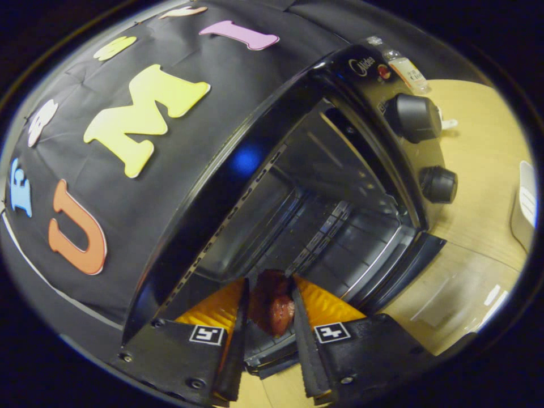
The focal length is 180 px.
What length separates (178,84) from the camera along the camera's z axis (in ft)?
1.203

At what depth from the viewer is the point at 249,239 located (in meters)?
0.306

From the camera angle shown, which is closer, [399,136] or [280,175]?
[399,136]

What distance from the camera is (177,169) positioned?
41.5 centimetres

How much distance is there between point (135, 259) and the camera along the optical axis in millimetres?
391

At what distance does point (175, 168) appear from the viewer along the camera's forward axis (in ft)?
1.354

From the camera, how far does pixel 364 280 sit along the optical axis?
130 millimetres

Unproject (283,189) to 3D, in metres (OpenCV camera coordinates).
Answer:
(0.019, -0.029, 0.317)

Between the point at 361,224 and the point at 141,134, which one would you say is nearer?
the point at 361,224

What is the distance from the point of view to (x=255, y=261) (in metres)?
0.265

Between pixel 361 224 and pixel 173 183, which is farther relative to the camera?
pixel 173 183

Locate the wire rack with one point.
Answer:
(359, 249)

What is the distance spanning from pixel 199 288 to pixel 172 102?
0.529 metres

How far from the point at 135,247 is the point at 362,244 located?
21.09 inches

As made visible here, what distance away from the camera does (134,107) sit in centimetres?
34.0

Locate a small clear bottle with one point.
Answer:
[406,68]

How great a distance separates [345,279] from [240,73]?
61.8cm

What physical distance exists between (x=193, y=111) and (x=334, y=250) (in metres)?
0.496

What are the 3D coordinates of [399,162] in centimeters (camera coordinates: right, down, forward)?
(7.4, -2.8, 8.4)
